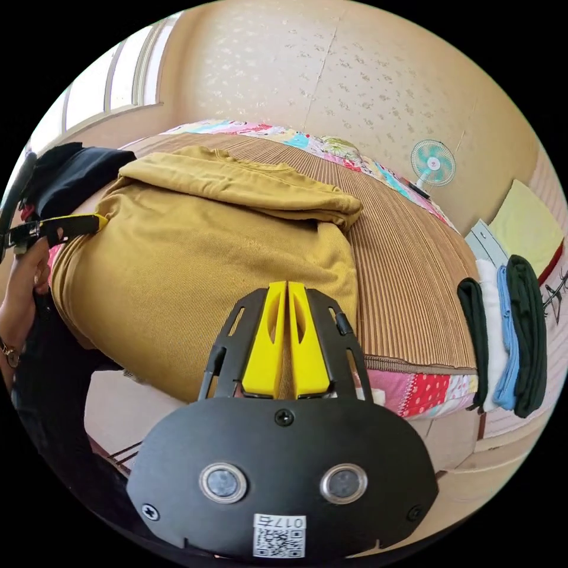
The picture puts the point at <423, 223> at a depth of 0.525 m.
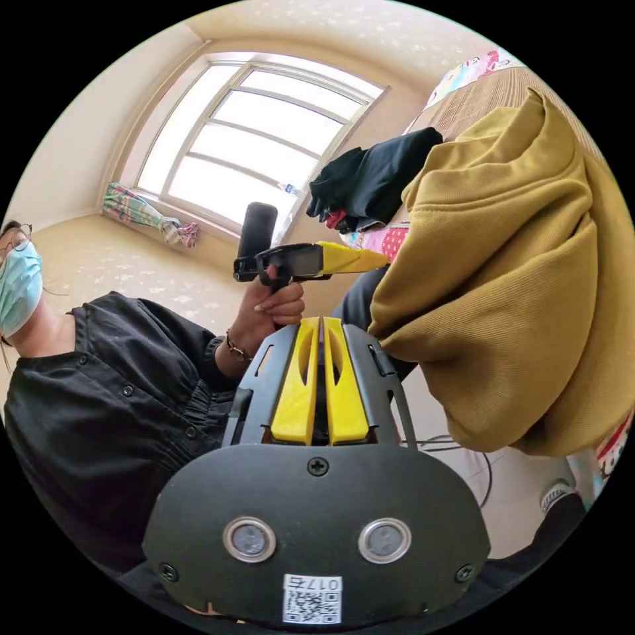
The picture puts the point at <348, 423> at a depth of 0.061 m.
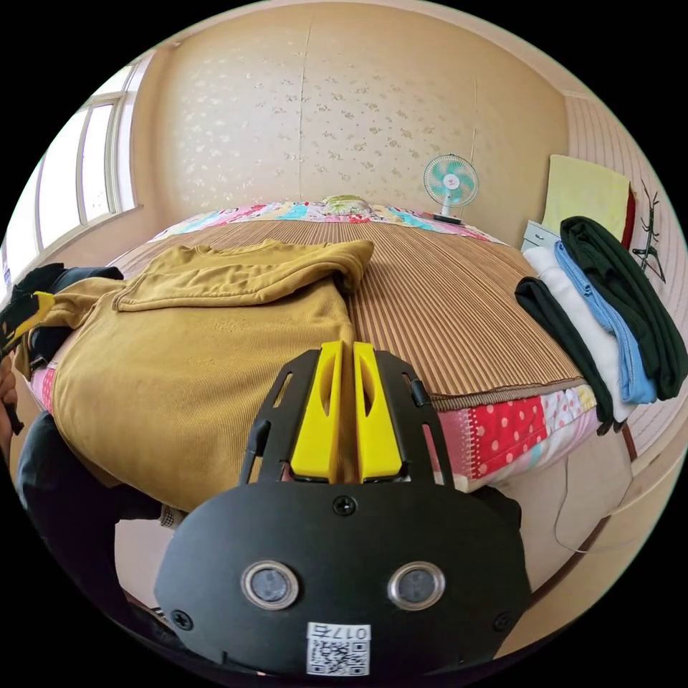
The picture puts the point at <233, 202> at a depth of 1.246 m.
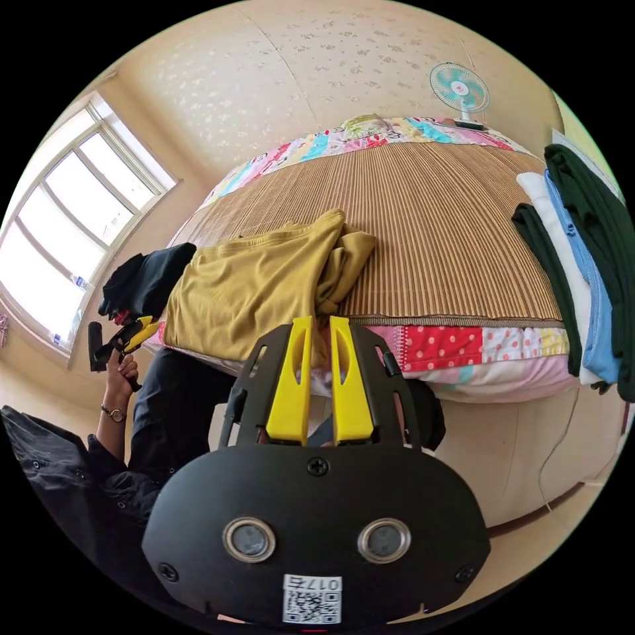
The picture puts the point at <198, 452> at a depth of 0.406 m.
